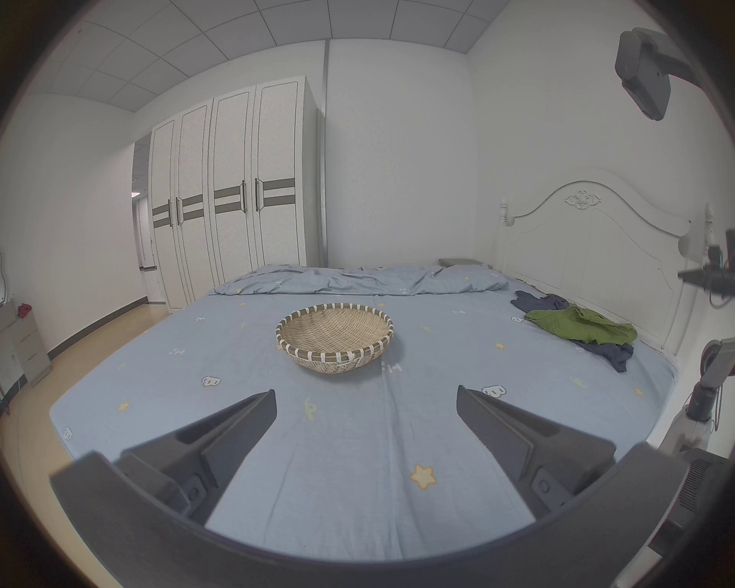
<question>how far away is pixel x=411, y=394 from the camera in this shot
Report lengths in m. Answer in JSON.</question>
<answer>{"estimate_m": 0.35}</answer>
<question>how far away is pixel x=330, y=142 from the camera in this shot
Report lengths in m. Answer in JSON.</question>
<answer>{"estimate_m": 1.57}</answer>
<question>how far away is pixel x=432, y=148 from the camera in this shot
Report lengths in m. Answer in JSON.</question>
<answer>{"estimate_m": 1.62}</answer>
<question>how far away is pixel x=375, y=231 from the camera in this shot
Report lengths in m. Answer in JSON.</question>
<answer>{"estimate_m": 1.86}</answer>
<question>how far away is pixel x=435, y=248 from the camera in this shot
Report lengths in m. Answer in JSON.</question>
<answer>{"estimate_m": 1.94}</answer>
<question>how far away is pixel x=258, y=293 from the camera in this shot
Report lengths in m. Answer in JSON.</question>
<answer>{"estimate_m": 0.92}</answer>
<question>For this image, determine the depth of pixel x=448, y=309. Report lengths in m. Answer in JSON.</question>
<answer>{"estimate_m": 0.74}</answer>
